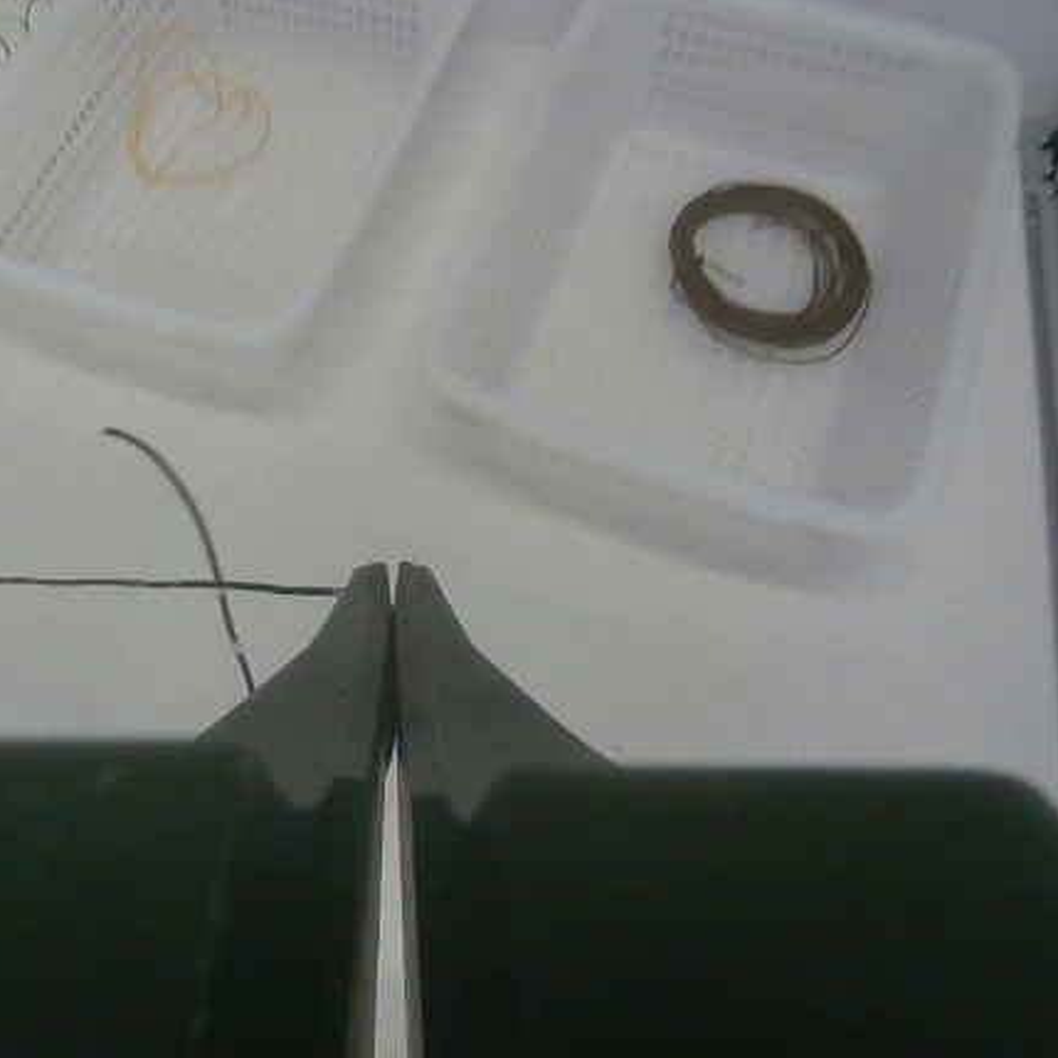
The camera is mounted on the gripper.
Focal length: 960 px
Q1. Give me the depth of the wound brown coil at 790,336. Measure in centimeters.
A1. 59.7

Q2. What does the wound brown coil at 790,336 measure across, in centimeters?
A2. 13.0

